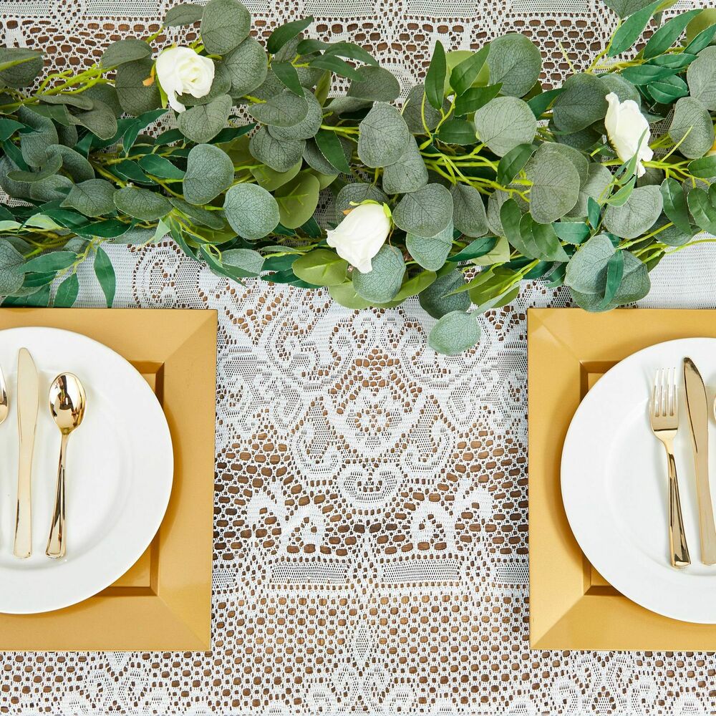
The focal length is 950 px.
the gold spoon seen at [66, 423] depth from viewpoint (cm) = 87
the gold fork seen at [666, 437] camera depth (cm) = 89
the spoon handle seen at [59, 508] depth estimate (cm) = 86
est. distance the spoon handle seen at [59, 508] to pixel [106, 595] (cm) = 9
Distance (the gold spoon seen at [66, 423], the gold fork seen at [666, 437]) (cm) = 56
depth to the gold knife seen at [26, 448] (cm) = 87
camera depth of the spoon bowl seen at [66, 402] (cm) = 87
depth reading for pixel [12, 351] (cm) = 88
